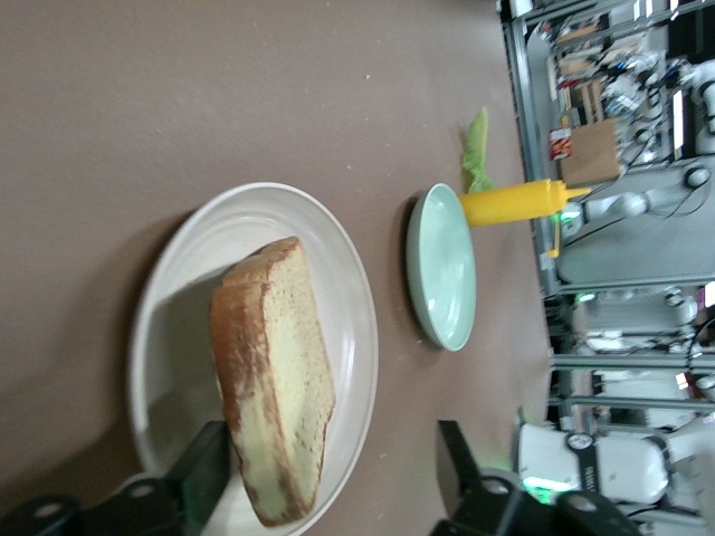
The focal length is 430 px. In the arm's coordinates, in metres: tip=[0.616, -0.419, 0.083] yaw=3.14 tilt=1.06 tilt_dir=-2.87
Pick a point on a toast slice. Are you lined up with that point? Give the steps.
Toast slice: pixel (276, 388)
Where the gripper would land, going straight down: (291, 431)
Gap right in the picture ≈ -0.011 m
Gap up in the picture ≈ 0.018 m
Picture right, in the arm's axes = (cos(yaw), sin(yaw)) = (cos(3.14), sin(3.14)) = (-1.000, 0.002)
Picture up, in the arm's axes = (-sin(yaw), cos(yaw)) = (-0.002, -1.000)
Move = gap right × picture right + gap up × picture up = -0.011 × (-1.000, 0.002) + 0.018 × (-0.002, -1.000) = (0.011, -0.018) m
New position = tip + move = (0.616, -0.419) + (0.011, -0.018) = (0.627, -0.437) m
Distance to move = √(0.011² + (-0.018)²) = 0.021 m
Lined up (within 0.02 m)? 0.021 ≥ 0.02, so no
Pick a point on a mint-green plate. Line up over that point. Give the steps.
Mint-green plate: pixel (440, 254)
Where the gripper would land, going straight down: (291, 431)
Gap right in the picture ≈ 0.388 m
Gap up in the picture ≈ 0.144 m
Picture right, in the arm's axes = (cos(yaw), sin(yaw)) = (cos(3.14), sin(3.14)) = (-1.000, 0.002)
Picture up, in the arm's axes = (-sin(yaw), cos(yaw)) = (-0.002, -1.000)
Move = gap right × picture right + gap up × picture up = 0.388 × (-1.000, 0.002) + 0.144 × (-0.002, -1.000) = (-0.388, -0.143) m
New position = tip + move = (0.616, -0.419) + (-0.388, -0.143) = (0.228, -0.562) m
Distance to move = √((-0.388)² + (-0.143)²) = 0.414 m
Lined up before the move (within 0.02 m)? 0.414 ≥ 0.02, so no
